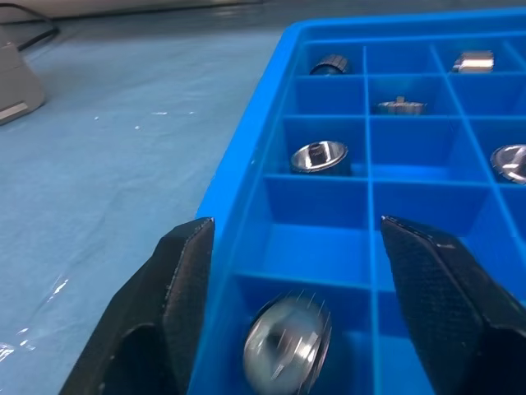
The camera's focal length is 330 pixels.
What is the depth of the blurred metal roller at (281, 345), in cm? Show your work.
Physical size ≈ 2.6 cm
Edges: (248, 335), (325, 358)
Size in the image = √((325 - 248)² + (358 - 335)²) = 80 px
Distance from the camera = focal length · physical size / size in the image = 330 · 2.6 / 80 = 10.7 cm
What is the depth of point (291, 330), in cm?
10.6
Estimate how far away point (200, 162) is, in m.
0.236
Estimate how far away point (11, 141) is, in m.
0.301
